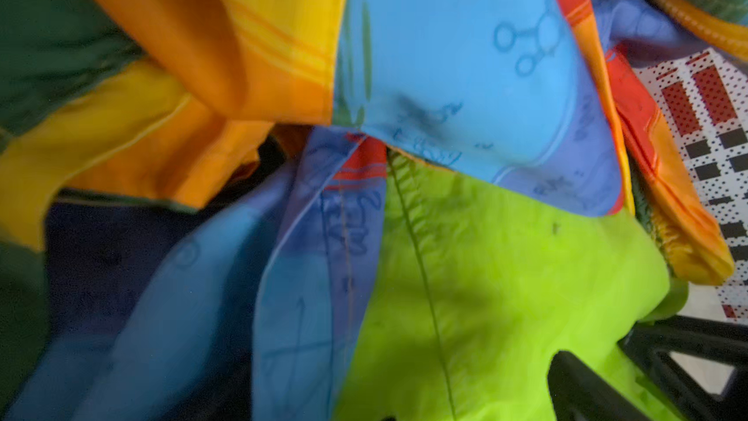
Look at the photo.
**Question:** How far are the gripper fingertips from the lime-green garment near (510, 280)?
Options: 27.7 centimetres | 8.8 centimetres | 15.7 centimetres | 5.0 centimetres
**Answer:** 5.0 centimetres

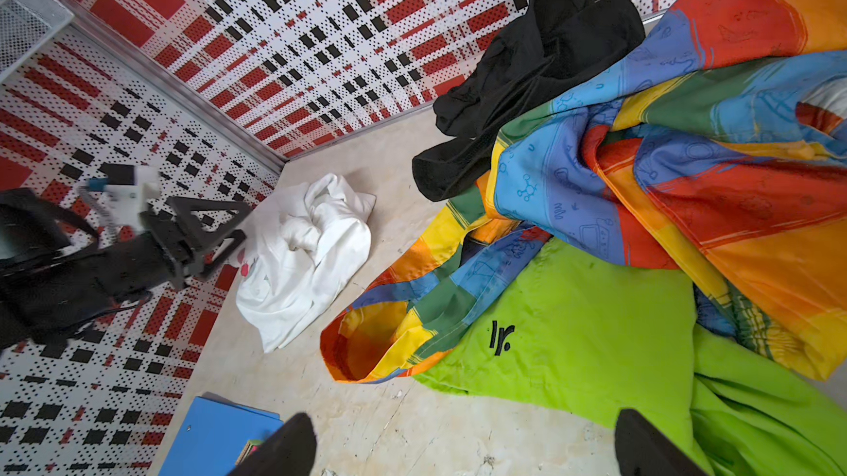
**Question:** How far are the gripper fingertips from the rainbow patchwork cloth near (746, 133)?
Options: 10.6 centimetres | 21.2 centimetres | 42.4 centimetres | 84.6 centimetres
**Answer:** 21.2 centimetres

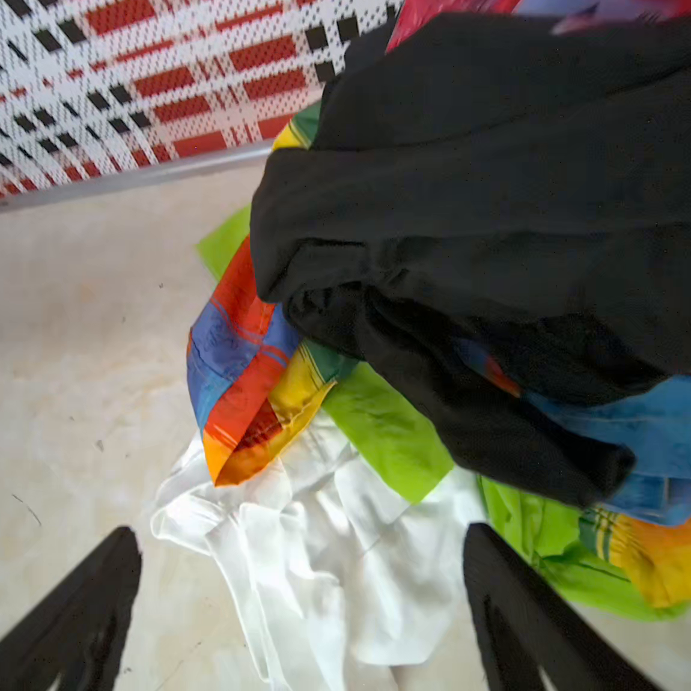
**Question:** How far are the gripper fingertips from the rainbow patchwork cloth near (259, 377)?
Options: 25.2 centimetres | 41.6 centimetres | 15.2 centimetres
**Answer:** 15.2 centimetres

